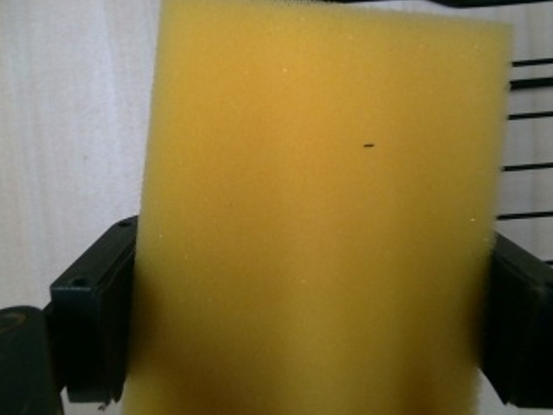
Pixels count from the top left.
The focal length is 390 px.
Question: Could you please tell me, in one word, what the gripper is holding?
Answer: Sponge

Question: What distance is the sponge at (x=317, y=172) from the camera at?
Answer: 0.063m

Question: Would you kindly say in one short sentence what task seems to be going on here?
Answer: The gripper seems to be picking up or moving a sponge.

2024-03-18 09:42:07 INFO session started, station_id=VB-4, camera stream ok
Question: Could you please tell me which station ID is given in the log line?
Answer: The station ID is VB-4.

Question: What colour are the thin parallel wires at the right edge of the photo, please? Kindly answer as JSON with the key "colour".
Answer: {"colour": "black"}

